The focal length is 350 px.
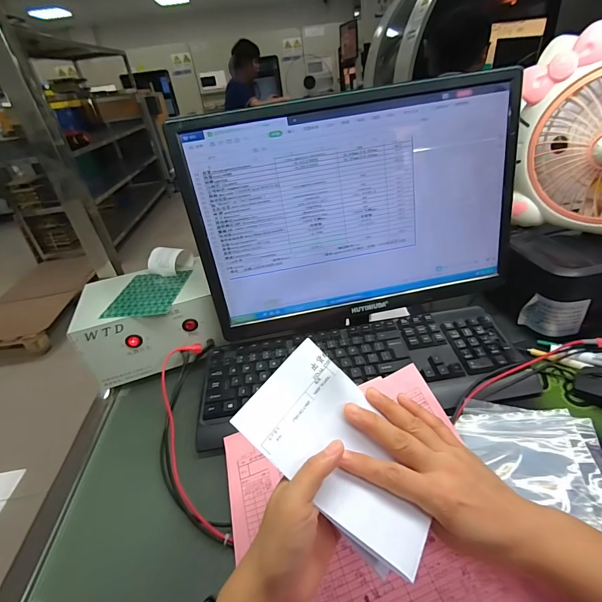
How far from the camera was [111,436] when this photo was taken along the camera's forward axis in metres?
0.478

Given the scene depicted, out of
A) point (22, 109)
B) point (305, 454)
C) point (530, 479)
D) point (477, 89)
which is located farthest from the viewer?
point (22, 109)

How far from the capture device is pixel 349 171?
0.441 m

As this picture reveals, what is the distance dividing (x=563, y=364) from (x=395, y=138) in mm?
382

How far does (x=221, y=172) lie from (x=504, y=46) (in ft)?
7.334

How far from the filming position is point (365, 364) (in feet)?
1.563

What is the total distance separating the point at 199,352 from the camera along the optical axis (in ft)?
1.810

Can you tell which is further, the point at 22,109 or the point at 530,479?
the point at 22,109

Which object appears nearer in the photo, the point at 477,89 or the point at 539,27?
the point at 477,89

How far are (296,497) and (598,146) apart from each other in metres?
0.533

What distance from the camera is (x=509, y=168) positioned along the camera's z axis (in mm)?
457

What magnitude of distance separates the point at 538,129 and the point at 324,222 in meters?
0.334

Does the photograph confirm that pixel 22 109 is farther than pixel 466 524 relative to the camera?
Yes

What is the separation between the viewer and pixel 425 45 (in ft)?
6.713

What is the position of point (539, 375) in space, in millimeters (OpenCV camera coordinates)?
(322, 101, 459)

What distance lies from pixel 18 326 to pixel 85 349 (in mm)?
1752

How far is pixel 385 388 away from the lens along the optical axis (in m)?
0.433

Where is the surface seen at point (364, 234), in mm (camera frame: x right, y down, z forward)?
(88, -93, 477)

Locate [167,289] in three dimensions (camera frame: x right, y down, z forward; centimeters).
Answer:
(-20.6, -1.8, 54.5)

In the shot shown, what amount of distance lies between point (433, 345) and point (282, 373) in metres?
0.275

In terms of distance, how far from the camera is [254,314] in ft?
1.669

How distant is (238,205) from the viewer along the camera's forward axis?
1.471ft

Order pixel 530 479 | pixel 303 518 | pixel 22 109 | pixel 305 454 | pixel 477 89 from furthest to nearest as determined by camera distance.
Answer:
pixel 22 109
pixel 477 89
pixel 530 479
pixel 305 454
pixel 303 518
